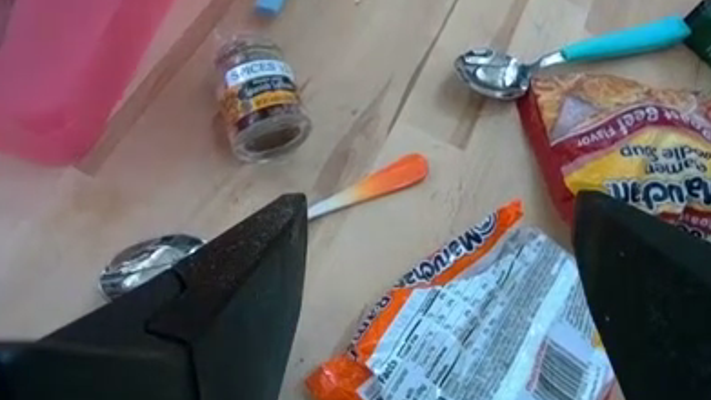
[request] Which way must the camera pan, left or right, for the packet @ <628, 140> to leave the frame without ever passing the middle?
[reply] Left
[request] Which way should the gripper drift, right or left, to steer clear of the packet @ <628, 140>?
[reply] Left
